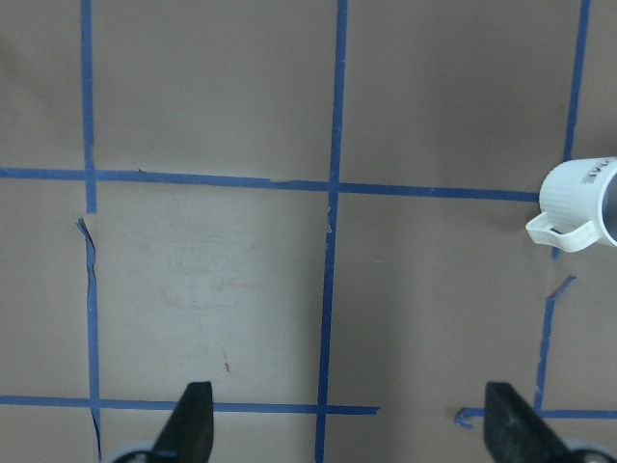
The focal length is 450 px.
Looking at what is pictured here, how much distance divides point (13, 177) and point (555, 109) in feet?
1.786

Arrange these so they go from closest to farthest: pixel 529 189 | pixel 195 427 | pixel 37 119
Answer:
pixel 195 427 → pixel 37 119 → pixel 529 189

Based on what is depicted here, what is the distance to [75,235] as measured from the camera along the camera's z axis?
0.446 meters

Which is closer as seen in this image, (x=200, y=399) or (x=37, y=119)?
(x=200, y=399)

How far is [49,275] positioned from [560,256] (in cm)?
53.1

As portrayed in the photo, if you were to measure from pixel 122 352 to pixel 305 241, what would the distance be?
22.2 centimetres

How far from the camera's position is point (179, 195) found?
446 millimetres

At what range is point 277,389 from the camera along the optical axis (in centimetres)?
47.9

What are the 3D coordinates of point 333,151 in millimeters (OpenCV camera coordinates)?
(22, -82, 448)

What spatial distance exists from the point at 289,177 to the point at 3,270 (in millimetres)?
302

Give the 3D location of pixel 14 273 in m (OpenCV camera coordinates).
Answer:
(-0.298, 0.040, 0.448)

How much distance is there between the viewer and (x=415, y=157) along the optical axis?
1.488 feet

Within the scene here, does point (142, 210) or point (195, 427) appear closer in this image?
point (195, 427)

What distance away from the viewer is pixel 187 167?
1.453 feet

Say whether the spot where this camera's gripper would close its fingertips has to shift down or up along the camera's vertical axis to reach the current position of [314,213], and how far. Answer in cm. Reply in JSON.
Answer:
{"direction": "up", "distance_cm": 7.8}

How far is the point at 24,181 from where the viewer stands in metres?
0.436

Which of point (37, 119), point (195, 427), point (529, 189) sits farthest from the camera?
point (529, 189)

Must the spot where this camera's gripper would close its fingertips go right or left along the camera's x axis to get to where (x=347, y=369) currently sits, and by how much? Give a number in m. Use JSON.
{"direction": "right", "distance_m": 0.027}

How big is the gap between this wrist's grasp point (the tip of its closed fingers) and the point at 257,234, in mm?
308

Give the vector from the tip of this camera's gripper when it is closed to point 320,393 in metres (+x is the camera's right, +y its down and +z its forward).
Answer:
(-0.002, 0.115, 0.322)

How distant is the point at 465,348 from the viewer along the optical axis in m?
0.484

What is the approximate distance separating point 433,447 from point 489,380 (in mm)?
97

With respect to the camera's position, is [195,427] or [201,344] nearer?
[195,427]

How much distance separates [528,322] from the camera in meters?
0.484

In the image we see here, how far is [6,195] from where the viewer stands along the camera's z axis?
0.437 metres

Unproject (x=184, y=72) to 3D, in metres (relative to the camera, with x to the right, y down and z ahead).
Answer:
(-0.122, -0.154, 0.430)

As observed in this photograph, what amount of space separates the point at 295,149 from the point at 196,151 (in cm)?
9.8
